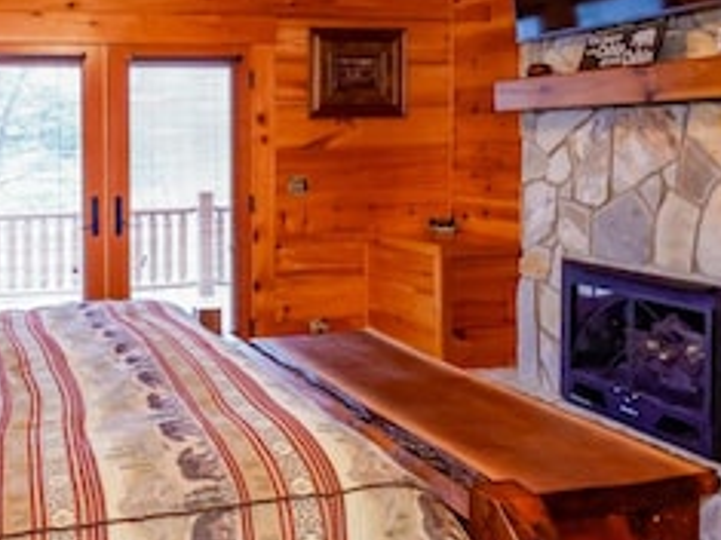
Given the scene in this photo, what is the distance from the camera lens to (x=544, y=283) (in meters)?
4.68

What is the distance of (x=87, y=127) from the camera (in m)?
5.87

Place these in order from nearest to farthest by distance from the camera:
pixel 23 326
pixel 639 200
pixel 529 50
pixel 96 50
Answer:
1. pixel 23 326
2. pixel 639 200
3. pixel 529 50
4. pixel 96 50

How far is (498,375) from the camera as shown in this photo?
5.03 m

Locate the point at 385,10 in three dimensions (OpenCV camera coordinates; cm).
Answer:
(14, -146, 631)

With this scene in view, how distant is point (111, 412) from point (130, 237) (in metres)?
3.76

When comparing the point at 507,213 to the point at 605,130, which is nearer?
the point at 605,130

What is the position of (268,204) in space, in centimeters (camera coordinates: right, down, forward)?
(-51, -37, 620)

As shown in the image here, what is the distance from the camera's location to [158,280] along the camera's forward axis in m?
6.23

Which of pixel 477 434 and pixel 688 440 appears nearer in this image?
pixel 477 434

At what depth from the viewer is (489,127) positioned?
6247mm

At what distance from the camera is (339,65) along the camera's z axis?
20.5 feet

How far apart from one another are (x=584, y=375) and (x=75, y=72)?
314 centimetres

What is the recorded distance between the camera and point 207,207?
20.3ft

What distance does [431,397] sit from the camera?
2.98m

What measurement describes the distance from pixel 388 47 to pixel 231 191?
1.20 meters

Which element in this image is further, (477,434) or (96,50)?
(96,50)

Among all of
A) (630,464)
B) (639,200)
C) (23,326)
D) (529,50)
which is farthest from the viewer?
(529,50)

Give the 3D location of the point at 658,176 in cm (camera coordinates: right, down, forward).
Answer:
(104, -33, 396)

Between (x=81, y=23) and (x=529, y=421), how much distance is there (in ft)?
12.8

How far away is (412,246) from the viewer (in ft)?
19.3

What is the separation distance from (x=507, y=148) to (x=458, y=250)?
0.79 metres

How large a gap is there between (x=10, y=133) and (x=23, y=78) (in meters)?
0.29
